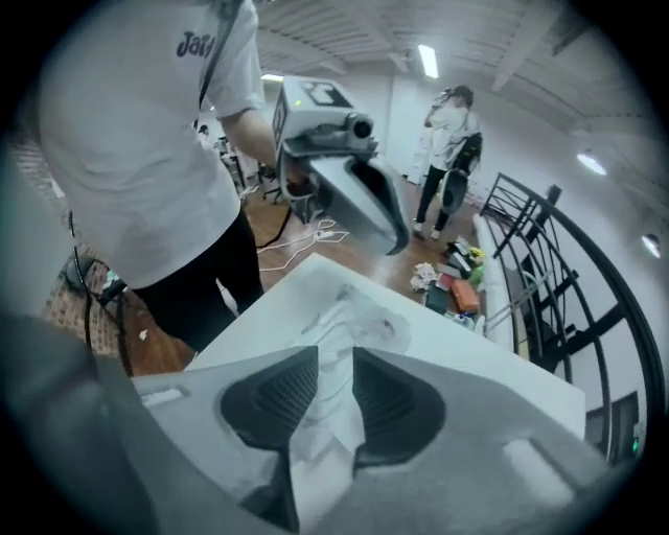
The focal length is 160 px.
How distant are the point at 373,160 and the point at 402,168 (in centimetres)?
458.4

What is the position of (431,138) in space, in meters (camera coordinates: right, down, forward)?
(2.182, -2.976, 2.689)

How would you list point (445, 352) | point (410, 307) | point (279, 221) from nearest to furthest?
point (445, 352) < point (410, 307) < point (279, 221)

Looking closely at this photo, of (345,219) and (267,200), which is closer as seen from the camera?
(345,219)

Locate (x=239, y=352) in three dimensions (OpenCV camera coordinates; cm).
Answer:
(-13.9, 12.2, 19.2)

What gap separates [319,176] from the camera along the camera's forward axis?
0.368ft

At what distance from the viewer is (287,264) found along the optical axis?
4.684 ft

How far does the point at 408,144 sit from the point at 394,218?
4.548 m

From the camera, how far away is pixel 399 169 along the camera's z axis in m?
3.662

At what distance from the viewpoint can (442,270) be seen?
131.7cm

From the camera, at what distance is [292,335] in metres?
0.218

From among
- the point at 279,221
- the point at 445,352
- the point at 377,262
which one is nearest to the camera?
the point at 445,352

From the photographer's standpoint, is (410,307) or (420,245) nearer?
(410,307)

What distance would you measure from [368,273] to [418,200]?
234.3 cm

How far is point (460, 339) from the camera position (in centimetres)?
21.1

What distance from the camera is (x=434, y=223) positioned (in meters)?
2.080

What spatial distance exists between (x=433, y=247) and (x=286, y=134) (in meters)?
1.969

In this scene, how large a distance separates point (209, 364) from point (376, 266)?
1.385 meters

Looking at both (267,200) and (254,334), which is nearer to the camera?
(254,334)

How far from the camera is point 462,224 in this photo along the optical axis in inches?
85.19

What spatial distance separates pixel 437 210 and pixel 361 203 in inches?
119.94

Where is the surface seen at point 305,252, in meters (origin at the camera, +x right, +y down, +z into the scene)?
(-0.299, -0.156, 1.545)

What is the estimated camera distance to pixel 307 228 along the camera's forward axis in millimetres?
1814
